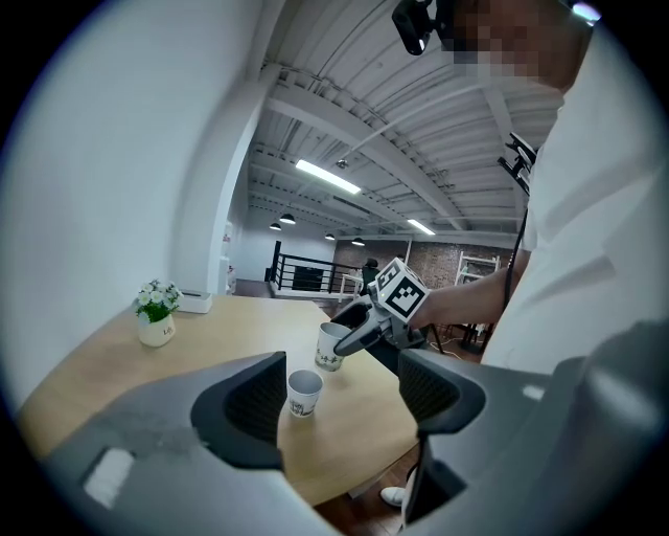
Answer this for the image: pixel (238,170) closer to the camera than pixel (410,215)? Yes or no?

Yes

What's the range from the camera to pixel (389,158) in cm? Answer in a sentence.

That's 151.7 centimetres.

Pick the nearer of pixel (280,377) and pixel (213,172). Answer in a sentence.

Pixel (280,377) is in front.

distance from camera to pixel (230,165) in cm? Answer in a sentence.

It's roughly 86.3 centimetres from the lens.

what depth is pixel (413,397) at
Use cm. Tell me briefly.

8.4 centimetres from the camera.

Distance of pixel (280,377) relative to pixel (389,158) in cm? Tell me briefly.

Somewhere around 204.5 centimetres.

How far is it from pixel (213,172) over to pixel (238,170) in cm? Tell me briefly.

Approximately 37.5 centimetres.

